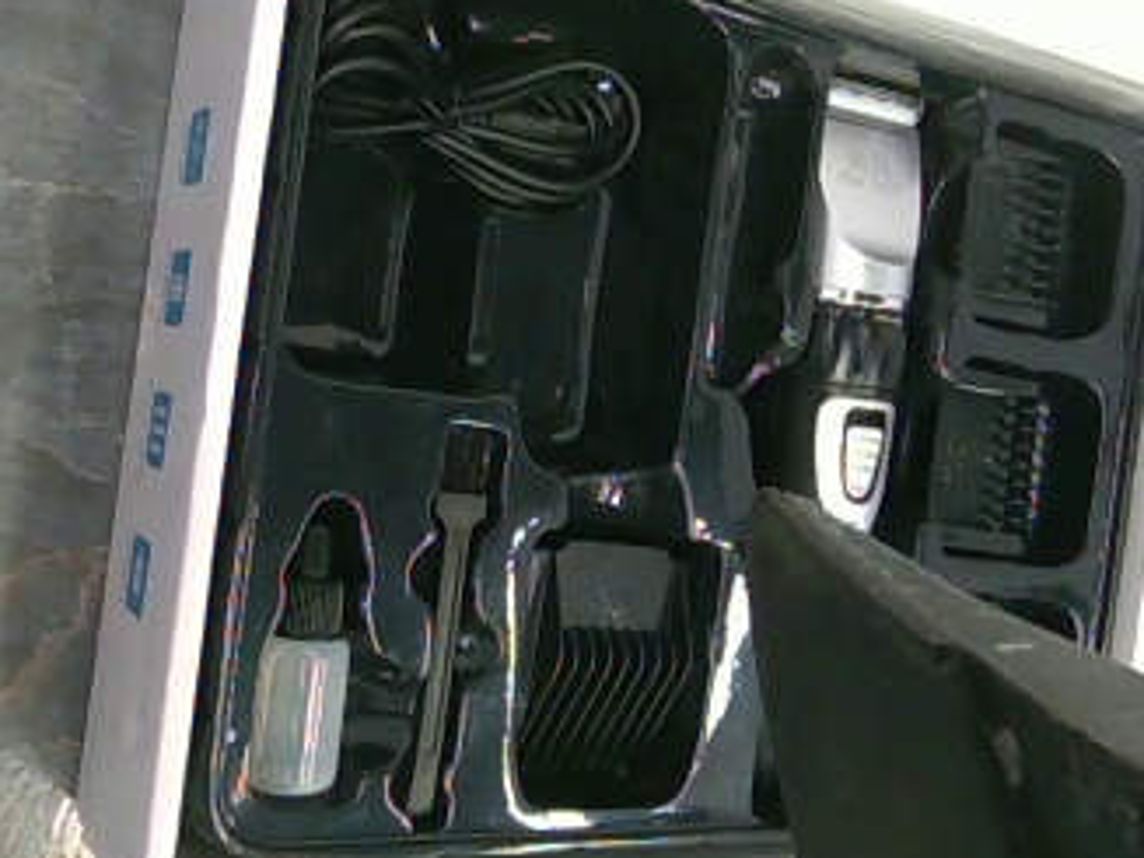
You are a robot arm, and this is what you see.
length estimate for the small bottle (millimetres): 55
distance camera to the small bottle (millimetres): 274
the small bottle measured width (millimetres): 18
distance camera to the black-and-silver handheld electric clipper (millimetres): 334
